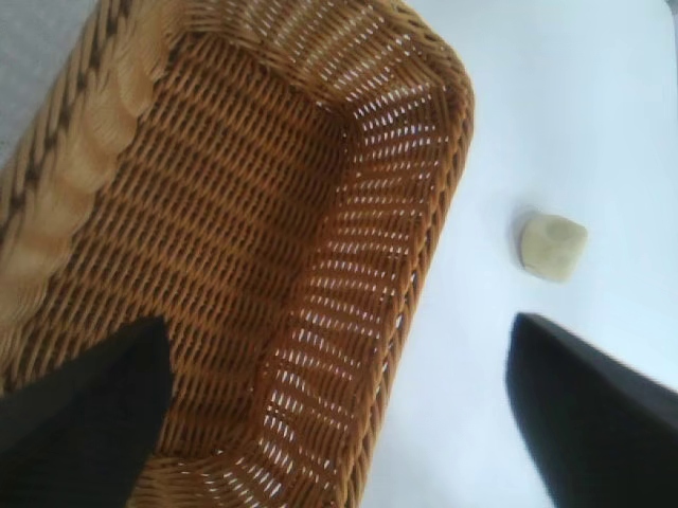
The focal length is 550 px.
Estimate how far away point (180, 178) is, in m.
0.29
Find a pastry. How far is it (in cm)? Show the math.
Pixel: (551, 247)
Edges: (536, 275), (564, 218)
Apparent size = sqrt((564 - 536)^2 + (275 - 218)^2) = 64 px
True size: about 5.8 cm
Depth = focal length * true size / apparent size = 550 * 5.8 / 64 = 49.8 cm
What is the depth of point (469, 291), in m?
0.45
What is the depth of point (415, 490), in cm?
40.8
